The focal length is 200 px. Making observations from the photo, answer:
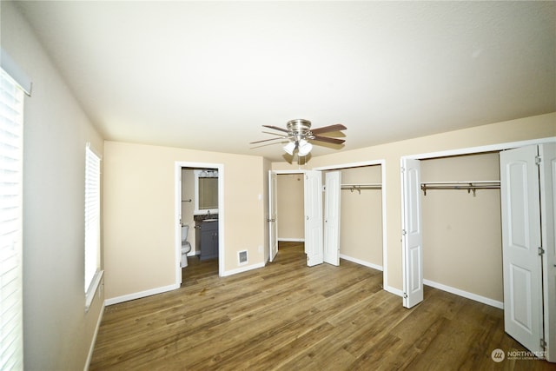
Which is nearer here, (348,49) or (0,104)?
(0,104)

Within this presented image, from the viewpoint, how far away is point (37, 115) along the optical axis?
40.6 inches

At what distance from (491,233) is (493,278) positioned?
2.09 feet

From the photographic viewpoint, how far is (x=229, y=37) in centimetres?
100

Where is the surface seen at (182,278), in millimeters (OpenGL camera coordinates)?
(-1800, -1759, -3799)

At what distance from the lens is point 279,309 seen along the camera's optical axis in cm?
279

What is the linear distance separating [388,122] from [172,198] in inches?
134

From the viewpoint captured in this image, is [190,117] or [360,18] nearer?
[360,18]

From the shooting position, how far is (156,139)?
2.91 meters

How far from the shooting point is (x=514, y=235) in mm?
2234

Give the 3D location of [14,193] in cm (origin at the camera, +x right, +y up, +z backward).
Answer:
(-108, -3, -82)

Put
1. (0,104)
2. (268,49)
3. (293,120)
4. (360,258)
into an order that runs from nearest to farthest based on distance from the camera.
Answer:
(0,104) < (268,49) < (293,120) < (360,258)

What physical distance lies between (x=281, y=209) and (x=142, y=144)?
4.17 m

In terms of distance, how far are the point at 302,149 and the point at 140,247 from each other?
118 inches

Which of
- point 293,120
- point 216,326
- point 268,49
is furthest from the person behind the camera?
point 216,326

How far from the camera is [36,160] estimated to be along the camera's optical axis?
1.01 m

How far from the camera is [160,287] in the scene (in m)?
3.29

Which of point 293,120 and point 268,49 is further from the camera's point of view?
point 293,120

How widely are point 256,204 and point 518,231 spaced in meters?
3.75

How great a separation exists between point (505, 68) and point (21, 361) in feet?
9.66

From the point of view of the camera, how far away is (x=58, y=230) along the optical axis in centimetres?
125

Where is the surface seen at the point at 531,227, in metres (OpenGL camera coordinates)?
(2.63, -0.43, -2.08)

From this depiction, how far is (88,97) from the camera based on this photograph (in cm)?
161
